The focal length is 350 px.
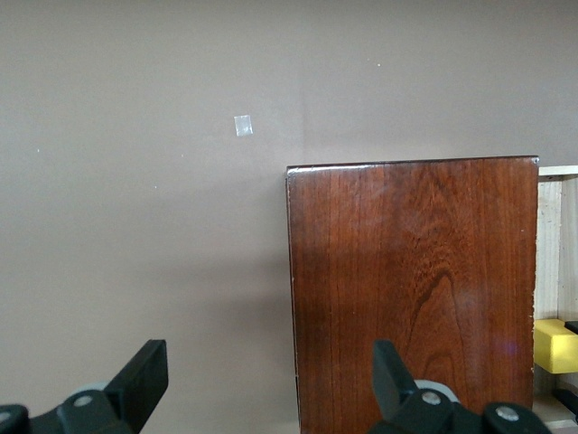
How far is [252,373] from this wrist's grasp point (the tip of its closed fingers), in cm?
46.0

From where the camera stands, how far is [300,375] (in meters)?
0.36

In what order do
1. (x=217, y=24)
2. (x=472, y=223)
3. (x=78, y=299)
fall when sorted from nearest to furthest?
(x=472, y=223) < (x=217, y=24) < (x=78, y=299)

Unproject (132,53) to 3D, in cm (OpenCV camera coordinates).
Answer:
(-23.8, -25.0, 51.9)

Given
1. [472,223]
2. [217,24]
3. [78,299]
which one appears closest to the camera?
[472,223]

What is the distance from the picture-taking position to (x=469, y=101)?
0.55 meters

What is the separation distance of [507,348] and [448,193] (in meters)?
0.18

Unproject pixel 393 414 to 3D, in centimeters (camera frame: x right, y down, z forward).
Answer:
(3.4, 6.5, 11.6)

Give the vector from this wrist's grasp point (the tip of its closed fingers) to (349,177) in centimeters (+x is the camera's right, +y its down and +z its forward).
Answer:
(6.7, -10.5, 18.0)

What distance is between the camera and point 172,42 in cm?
51.9

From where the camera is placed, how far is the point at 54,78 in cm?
51.8

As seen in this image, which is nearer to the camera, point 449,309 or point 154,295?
point 449,309

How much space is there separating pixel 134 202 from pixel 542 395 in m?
0.65

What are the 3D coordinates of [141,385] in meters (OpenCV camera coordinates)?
(-0.055, 0.060, 0.127)

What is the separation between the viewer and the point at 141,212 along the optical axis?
0.54 metres

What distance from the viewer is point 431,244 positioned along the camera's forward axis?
1.165ft

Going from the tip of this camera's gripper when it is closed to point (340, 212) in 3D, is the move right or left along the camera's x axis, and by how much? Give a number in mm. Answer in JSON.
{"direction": "right", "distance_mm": 59}

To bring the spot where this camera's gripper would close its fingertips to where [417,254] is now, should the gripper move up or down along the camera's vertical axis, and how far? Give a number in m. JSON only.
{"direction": "up", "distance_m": 0.028}

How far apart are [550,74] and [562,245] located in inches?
11.22

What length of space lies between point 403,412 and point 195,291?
49.9cm

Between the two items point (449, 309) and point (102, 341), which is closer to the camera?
point (449, 309)

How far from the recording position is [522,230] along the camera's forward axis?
0.36 meters

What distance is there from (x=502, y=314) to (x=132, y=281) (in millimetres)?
512

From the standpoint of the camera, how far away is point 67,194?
53.6cm

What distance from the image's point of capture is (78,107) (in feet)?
1.72

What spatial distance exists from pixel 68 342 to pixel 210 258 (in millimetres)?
271
